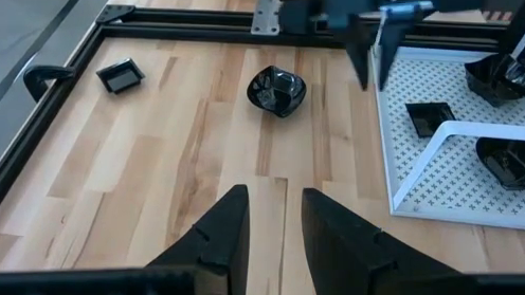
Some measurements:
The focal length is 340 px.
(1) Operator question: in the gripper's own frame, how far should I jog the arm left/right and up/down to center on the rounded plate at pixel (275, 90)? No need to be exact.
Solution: Right: 1 inch / down: 2 inches.
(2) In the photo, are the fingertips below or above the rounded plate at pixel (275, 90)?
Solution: The fingertips appear below the rounded plate at pixel (275, 90) in the photo.
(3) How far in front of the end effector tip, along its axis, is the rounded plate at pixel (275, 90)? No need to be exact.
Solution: 16 inches.
